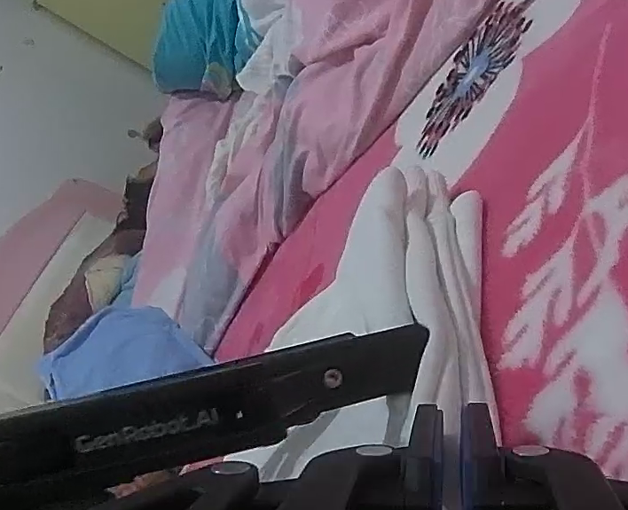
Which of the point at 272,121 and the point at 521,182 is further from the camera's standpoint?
the point at 272,121

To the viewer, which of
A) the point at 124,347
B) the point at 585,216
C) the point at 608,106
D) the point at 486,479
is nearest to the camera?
the point at 486,479

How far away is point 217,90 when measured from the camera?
1238 mm

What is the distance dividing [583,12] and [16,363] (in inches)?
57.72

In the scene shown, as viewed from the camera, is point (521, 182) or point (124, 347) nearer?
point (521, 182)

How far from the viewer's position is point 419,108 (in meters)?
0.51

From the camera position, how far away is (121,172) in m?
2.11

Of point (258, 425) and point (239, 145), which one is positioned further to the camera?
point (239, 145)

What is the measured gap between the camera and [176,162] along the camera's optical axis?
1.18m

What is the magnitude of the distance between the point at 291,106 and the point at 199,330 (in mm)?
345

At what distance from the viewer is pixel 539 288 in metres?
0.19

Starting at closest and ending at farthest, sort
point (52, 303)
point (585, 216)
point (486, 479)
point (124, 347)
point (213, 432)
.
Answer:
point (486, 479)
point (213, 432)
point (585, 216)
point (124, 347)
point (52, 303)

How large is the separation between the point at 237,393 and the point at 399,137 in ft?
1.28

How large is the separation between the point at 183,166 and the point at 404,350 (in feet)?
3.42

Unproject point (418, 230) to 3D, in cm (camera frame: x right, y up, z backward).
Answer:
(3.9, 0.9, -25.0)

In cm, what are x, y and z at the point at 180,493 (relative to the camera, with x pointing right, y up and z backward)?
(-1.9, -3.2, -8.6)

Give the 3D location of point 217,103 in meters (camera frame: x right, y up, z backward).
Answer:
(-0.192, 0.289, -1.254)

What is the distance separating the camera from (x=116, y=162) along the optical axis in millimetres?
2125

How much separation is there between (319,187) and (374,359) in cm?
51.6

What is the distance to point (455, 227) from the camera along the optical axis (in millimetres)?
252

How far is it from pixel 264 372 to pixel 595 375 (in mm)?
80

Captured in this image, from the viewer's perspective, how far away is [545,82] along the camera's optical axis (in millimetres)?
287

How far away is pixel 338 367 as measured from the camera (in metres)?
0.17
